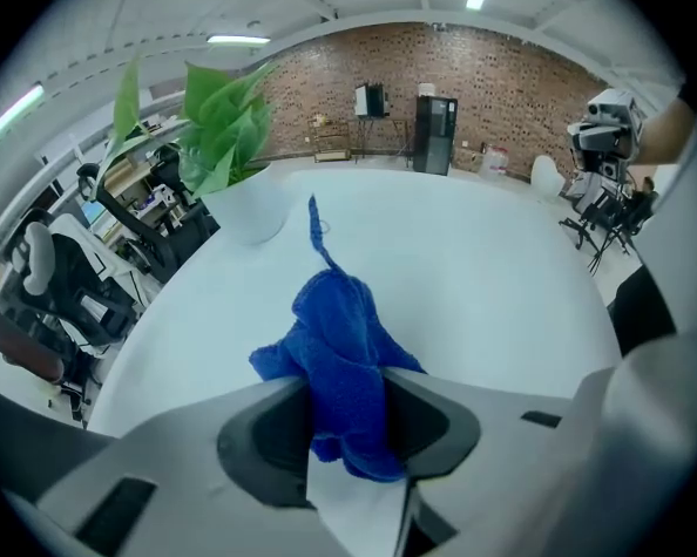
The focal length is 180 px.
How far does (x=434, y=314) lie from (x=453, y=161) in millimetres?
3292

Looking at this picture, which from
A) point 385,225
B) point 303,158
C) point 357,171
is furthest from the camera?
point 303,158

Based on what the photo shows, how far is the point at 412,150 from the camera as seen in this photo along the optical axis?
8.375 ft

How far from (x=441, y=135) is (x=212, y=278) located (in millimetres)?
2684

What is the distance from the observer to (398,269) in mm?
170

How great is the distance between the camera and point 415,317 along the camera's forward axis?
5.35 inches

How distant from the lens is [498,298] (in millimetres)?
138

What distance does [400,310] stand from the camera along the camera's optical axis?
0.141m

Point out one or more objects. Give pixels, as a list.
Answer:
- crumpled bright blue terry cloth (344, 359)

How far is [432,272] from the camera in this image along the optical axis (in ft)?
0.538

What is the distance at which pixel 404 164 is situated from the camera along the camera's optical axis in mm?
2632

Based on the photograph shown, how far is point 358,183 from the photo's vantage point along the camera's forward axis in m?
0.316

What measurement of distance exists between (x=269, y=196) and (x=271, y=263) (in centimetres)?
7.9

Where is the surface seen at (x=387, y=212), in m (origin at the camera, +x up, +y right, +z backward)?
(0.093, 0.056, -0.239)

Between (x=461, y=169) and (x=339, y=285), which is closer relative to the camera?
(x=339, y=285)

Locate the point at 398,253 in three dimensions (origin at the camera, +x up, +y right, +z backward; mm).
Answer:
(26, 53, -184)

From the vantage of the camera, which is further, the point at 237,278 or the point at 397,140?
the point at 397,140

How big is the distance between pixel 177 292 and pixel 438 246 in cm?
32.8
